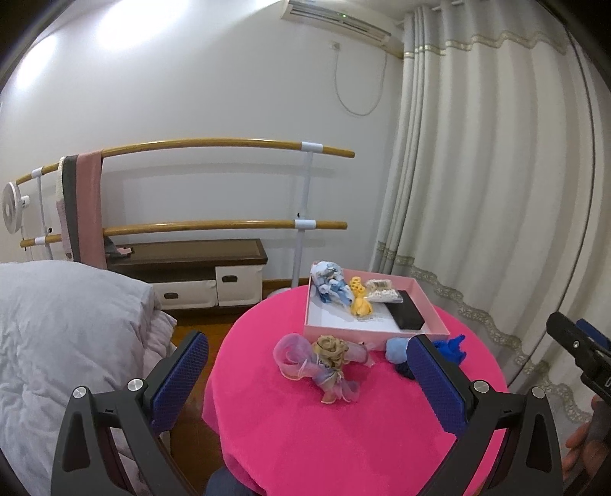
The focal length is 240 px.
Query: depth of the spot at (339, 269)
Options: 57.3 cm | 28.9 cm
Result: 57.3 cm
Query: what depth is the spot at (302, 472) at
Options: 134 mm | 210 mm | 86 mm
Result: 210 mm
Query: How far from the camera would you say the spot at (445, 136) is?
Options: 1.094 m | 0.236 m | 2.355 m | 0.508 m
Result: 1.094 m
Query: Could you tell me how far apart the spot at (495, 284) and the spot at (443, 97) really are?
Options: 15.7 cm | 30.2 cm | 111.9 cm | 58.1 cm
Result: 111.9 cm
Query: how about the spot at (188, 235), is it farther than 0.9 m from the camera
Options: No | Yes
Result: Yes
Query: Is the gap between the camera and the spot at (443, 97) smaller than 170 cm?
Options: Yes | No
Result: Yes
